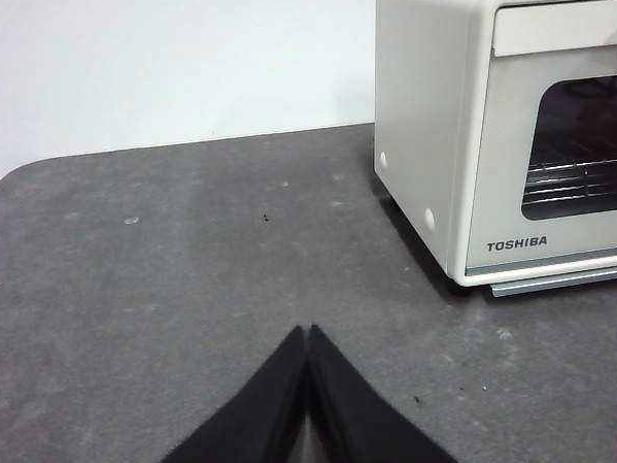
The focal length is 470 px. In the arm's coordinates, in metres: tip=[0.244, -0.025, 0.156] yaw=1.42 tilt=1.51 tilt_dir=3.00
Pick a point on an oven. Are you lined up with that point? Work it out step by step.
Oven: pixel (455, 132)
Spot straight below the gripper: below the image
Offset right in the image ≈ 0.089 m
Offset up in the image ≈ 0.180 m
Image right, in the arm's axes = (cos(yaw), sin(yaw)) = (cos(1.42), sin(1.42)) = (0.150, 0.989)
Image up, in the arm's axes = (-sin(yaw), cos(yaw)) = (-0.989, 0.150)
Move = offset right × image right + offset up × image up = 0.089 × (0.150, 0.989) + 0.180 × (-0.989, 0.150) = (-0.165, 0.115) m
Goal = tip + move = (0.244, -0.025) + (-0.165, 0.115) = (0.079, 0.090) m
Distance to move = √((-0.165)² + 0.115²) = 0.201 m
Lined up (within 0.02 m)? 0.201 ≥ 0.02, so no
